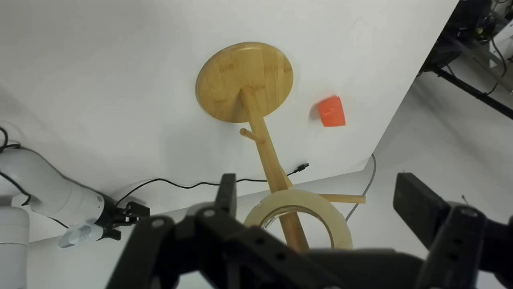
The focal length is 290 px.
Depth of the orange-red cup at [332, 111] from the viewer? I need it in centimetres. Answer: Around 56.0 centimetres.
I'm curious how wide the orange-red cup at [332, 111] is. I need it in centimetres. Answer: I'd say 4.6 centimetres.
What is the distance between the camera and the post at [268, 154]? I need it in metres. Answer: The depth is 0.400 metres.
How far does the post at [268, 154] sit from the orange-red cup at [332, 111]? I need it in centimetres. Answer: That's roughly 21.8 centimetres.
